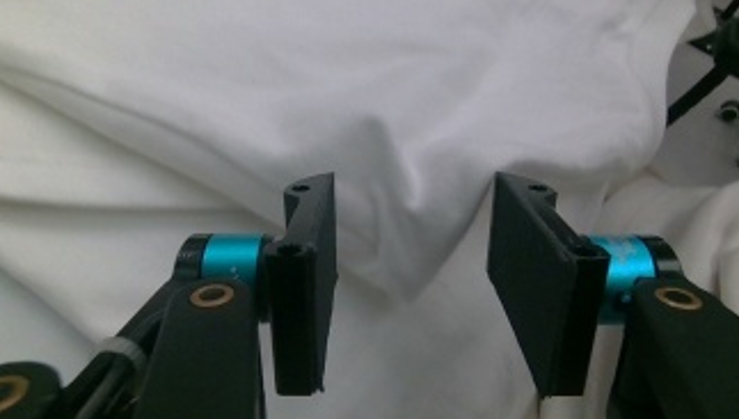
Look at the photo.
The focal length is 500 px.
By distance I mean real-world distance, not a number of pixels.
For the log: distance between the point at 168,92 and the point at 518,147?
100 millimetres
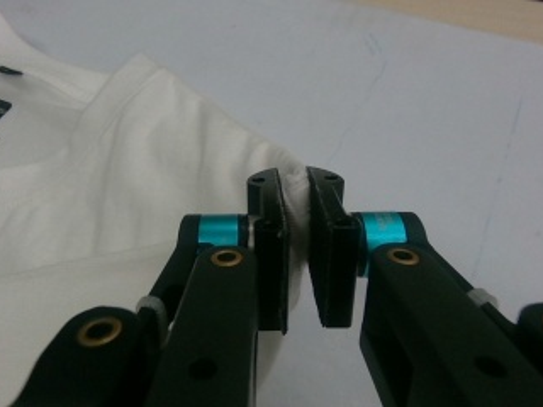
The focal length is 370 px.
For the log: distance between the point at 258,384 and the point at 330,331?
32 millimetres
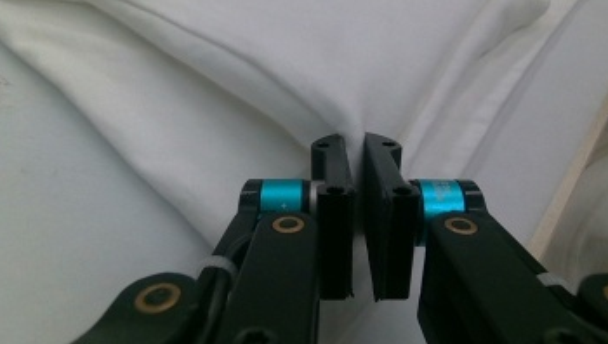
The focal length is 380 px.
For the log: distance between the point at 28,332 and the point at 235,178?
60 millimetres
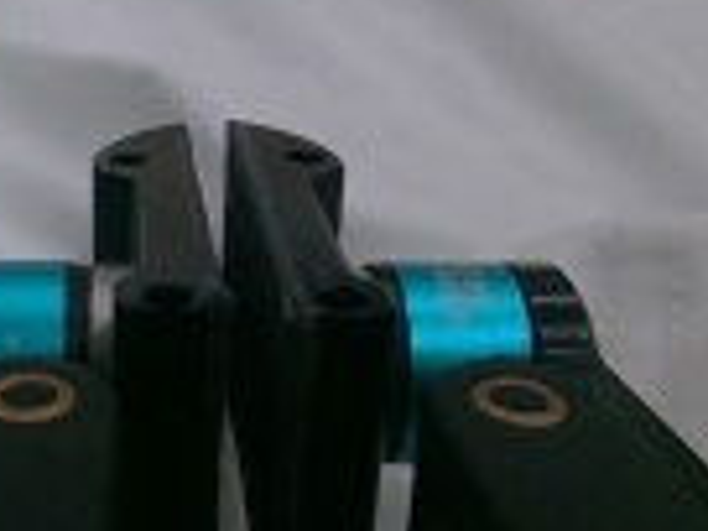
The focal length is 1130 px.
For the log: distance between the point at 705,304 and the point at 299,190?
65 millimetres
